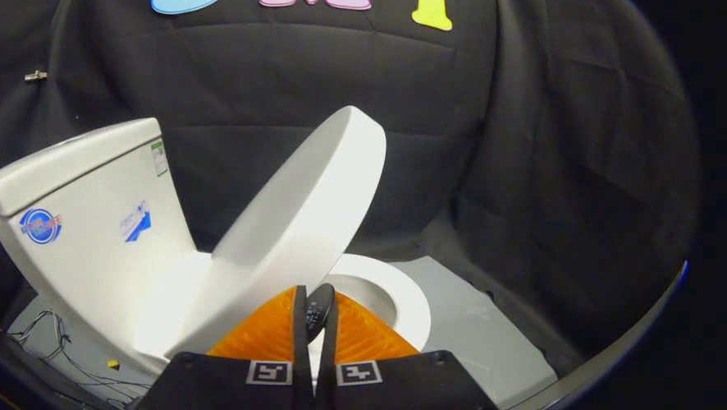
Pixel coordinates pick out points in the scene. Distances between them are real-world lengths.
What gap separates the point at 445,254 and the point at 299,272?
2.899 feet

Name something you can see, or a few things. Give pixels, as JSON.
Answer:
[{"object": "round seat", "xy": [408, 297]}]

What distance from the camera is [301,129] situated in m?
0.712

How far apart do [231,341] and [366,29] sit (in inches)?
31.91

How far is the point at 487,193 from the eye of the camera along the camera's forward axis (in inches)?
34.59

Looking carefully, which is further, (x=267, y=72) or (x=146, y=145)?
(x=267, y=72)

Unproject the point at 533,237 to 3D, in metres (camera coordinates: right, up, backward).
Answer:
(0.543, -0.128, -0.724)

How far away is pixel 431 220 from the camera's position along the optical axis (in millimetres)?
1030

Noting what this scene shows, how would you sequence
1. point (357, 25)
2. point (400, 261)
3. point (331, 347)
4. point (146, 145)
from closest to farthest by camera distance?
point (331, 347) → point (146, 145) → point (357, 25) → point (400, 261)

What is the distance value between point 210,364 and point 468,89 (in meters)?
0.962

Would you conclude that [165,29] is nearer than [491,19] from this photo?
Yes

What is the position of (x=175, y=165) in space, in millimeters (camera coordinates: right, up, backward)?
(-557, 128, -653)

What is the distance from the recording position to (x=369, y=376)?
0.069 metres

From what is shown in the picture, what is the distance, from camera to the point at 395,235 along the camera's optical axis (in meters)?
1.020

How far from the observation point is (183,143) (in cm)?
62.9

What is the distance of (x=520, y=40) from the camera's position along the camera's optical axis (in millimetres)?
622

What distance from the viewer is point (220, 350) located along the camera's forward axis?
0.078 m

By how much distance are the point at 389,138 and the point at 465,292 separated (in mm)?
573
